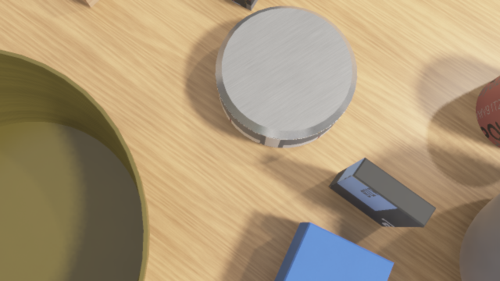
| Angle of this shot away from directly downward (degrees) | 12 deg |
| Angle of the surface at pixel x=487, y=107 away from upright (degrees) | 2 deg |
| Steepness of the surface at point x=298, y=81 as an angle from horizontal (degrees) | 0 deg |
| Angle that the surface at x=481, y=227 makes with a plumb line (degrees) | 11 deg |
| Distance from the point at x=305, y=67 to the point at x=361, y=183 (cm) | 7.8 centimetres |
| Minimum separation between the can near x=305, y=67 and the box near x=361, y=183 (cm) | 2.5 centimetres |
